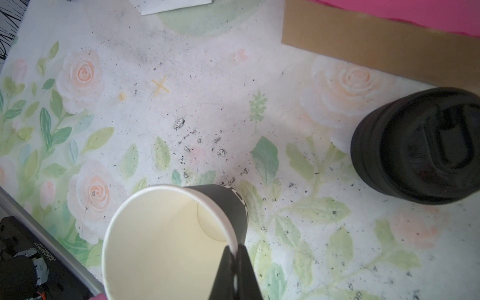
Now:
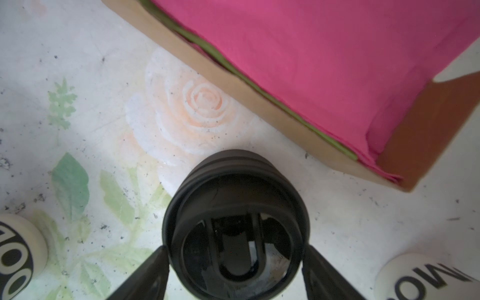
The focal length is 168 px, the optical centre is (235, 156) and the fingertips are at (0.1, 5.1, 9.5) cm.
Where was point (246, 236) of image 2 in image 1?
[459, 126]
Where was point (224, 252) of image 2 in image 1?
[442, 146]
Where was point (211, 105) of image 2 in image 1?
[361, 80]
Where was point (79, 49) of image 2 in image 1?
[267, 72]
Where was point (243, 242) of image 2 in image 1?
[458, 132]
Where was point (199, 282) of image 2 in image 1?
[431, 179]
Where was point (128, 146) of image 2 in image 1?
[304, 122]
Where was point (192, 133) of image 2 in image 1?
[351, 102]
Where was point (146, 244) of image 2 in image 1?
[326, 193]
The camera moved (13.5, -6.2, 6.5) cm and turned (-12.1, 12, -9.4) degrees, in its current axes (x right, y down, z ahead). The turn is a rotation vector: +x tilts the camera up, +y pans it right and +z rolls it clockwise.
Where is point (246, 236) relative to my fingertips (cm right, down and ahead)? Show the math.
Same point in image 1: (459, 126)
Lens distortion: small
Corrected for the turn = (459, 126) rotated by (12.1, -12, 9.4) degrees = (391, 127)
Parallax in x = 391 - 246 = 145 px
Pixels from centre = 391 - 235 = 156 px
Depth = (focal length * move right - pixels from centre * move ahead) / parallax = (168 * 13.5 - 156 * 6.5) / 145 = (2268 - 1014) / 145 = 1254 / 145 = 8.6 cm
Right of the camera ≈ 0.5 cm
Down from the camera ≈ 3.8 cm
Offset = (right, down, depth) - fingertips = (0.5, 3.8, 8.6) - (0.1, 5.1, 9.5) = (0.4, -1.3, -0.9) cm
If I closed now, would that point be between the fingertips? maybe
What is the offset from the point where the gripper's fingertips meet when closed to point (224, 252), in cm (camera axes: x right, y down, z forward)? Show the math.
Same point in image 1: (442, 146)
Lens distortion: small
Corrected for the turn = (442, 146) rotated by (12.1, -12, 9.4) degrees = (374, 141)
Parallax in x = 374 - 224 = 150 px
Pixels from centre = 374 - 235 = 139 px
Depth = (focal length * move right - pixels from centre * move ahead) / parallax = (168 * 13.5 - 139 * 6.5) / 150 = (2268 - 903.5) / 150 = 1364.5 / 150 = 9.1 cm
Right of the camera ≈ -0.6 cm
Down from the camera ≈ 4.8 cm
Offset = (right, down, depth) - fingertips = (-0.6, 4.8, 9.1) - (0.1, 5.1, 9.5) = (-0.7, -0.3, -0.4) cm
If I closed now, would that point be between the fingertips? yes
